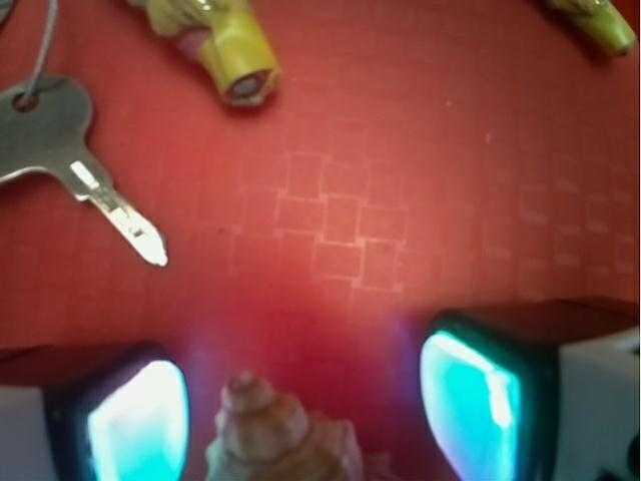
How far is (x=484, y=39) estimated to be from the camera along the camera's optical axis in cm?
8.5

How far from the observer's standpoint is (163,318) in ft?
0.231

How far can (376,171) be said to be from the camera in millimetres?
80

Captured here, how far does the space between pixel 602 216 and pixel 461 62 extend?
5.5 centimetres

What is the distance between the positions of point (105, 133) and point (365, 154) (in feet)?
0.211

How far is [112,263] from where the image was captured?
75 millimetres

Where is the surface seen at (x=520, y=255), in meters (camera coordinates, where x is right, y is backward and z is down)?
(0.053, -0.078, 0.002)

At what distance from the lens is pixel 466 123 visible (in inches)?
3.23

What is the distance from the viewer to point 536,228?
0.079m

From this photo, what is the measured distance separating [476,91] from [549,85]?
22 millimetres

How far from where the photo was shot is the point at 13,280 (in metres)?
0.075

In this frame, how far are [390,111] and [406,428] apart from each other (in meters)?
0.074

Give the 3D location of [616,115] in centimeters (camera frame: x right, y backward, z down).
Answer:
(8.8, -8.3, -3.7)

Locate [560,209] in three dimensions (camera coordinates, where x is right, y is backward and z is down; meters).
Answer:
(0.065, -0.080, -0.009)

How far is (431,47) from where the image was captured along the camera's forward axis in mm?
85

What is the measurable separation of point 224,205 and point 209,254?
1.2 centimetres

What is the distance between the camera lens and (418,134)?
0.081 m

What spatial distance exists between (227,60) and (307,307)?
58mm
